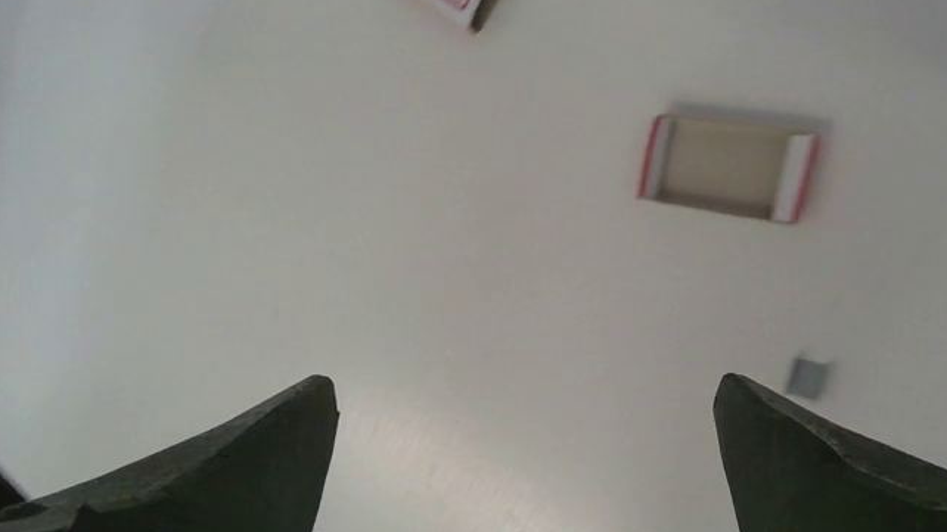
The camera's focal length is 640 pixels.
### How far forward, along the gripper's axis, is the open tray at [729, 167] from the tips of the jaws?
5.6 inches

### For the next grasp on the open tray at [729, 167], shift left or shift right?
Right

